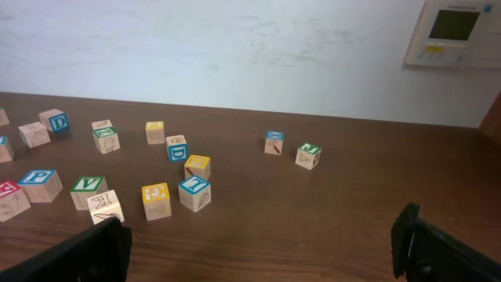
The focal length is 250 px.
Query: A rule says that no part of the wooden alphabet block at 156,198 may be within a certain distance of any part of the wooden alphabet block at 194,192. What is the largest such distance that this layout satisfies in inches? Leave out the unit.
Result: 0.5
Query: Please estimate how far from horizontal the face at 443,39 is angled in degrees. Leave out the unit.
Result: 90
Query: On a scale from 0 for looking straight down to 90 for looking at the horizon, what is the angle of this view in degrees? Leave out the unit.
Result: 61
